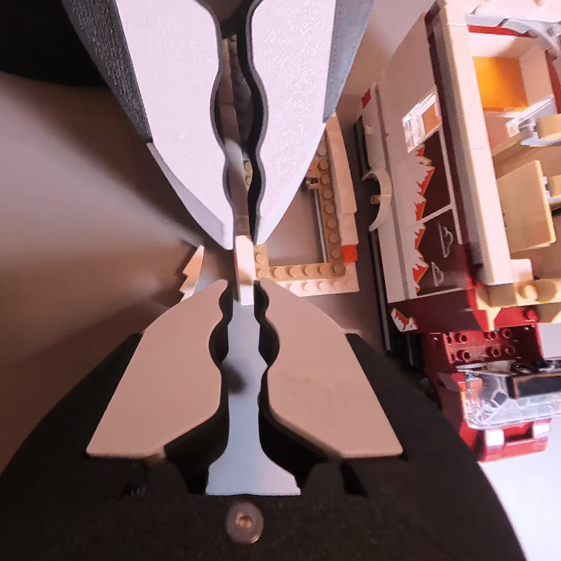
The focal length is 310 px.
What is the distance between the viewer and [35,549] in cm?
4.2

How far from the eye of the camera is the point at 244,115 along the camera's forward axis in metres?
0.171

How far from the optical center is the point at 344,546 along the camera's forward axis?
0.045 metres

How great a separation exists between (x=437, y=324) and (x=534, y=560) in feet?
0.501

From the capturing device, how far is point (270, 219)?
5.46 inches

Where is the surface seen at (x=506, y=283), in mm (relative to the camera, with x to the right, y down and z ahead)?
(75, 2, 116)

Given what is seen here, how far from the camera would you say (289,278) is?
16.1 cm

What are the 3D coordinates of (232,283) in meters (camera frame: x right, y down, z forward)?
(-0.026, 0.002, 0.157)

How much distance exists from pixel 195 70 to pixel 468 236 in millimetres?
108

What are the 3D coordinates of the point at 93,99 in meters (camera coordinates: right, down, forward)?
(-0.095, -0.091, 0.154)

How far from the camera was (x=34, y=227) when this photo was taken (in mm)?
135

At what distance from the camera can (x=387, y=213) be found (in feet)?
0.544

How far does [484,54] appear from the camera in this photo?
6.22 inches

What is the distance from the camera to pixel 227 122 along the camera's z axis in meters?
0.168

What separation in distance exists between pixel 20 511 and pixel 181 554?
0.031 m

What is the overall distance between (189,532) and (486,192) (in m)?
0.132

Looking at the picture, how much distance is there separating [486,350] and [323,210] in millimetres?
104
